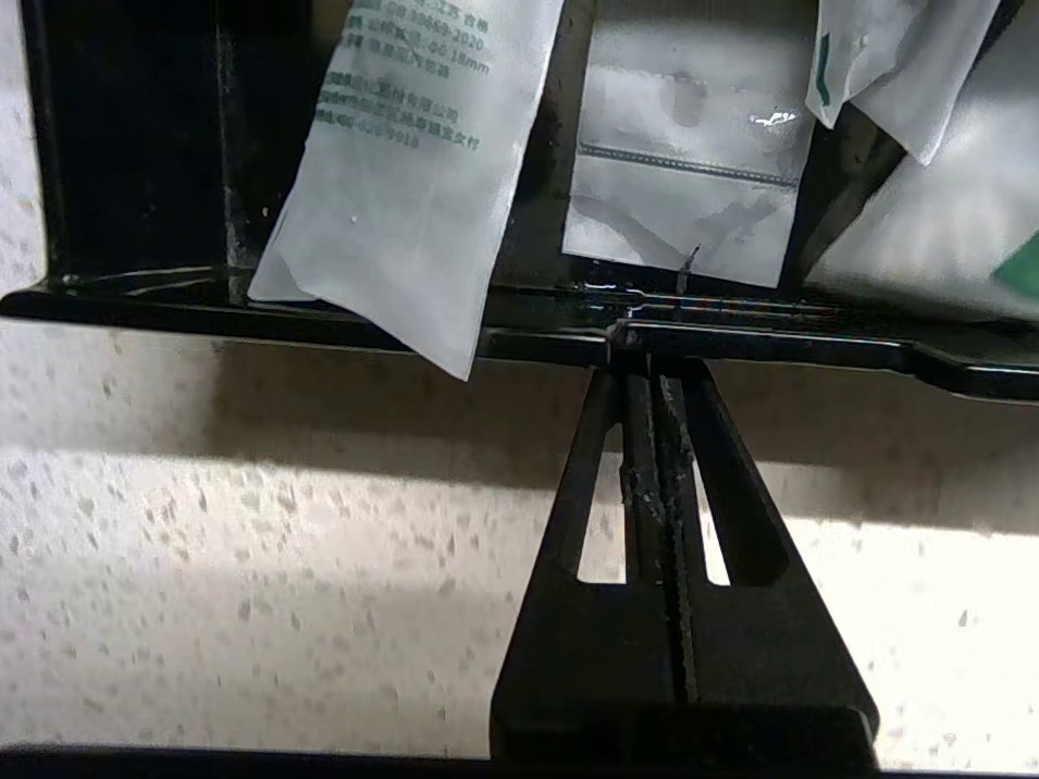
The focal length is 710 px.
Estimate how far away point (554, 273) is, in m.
0.145
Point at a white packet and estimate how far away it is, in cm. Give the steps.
Location: (693, 143)
Edge pixels: (581, 115), (809, 146)
Apparent span = √((809 - 581)² + (146 - 115)²) = 230 px
Physical span ≈ 4.3 cm
Distance from the camera = focal length · physical span / apparent span = 710 · 4.3 / 230 = 13.3 cm
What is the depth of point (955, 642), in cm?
15.8
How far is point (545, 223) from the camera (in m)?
0.142
